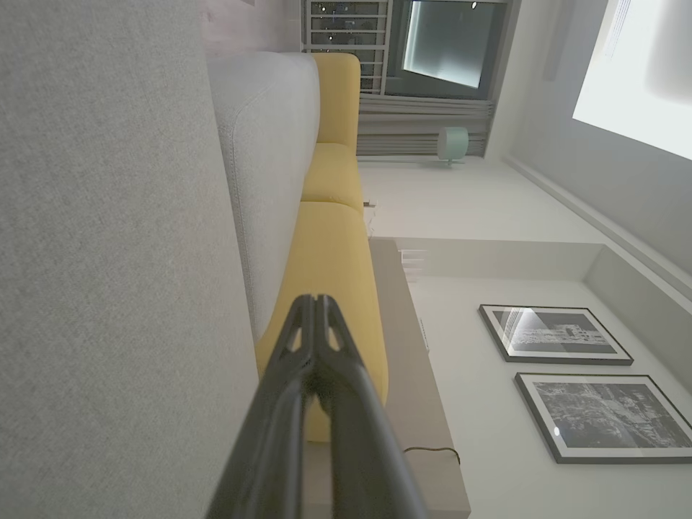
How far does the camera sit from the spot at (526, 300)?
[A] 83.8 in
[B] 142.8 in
A

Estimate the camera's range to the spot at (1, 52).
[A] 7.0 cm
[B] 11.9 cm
B

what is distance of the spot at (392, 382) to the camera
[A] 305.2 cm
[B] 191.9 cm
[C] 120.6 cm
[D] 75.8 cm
C

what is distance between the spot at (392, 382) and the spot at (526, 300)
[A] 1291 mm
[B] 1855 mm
A

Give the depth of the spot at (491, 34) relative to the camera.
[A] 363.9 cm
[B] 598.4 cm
A

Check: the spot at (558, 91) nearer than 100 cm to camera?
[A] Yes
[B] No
B

